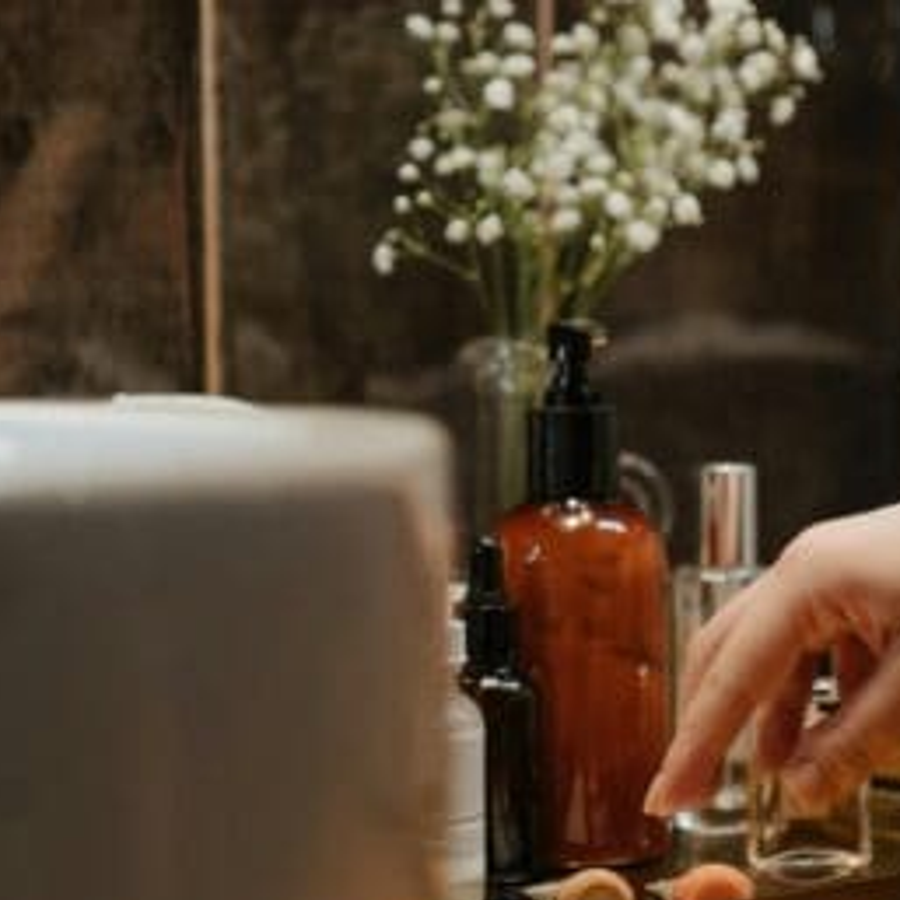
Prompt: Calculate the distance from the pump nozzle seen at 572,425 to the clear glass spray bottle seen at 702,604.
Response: Around 0.4 ft, point to point.

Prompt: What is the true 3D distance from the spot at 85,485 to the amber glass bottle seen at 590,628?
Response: roughly 2.1 ft

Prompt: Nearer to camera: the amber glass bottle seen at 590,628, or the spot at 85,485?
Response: The nearer one is the spot at 85,485.

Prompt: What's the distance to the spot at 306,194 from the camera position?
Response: 5.5 ft.

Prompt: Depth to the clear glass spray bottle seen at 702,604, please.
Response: 5.1 ft or so.

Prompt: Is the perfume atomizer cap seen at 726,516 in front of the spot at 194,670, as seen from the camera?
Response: no

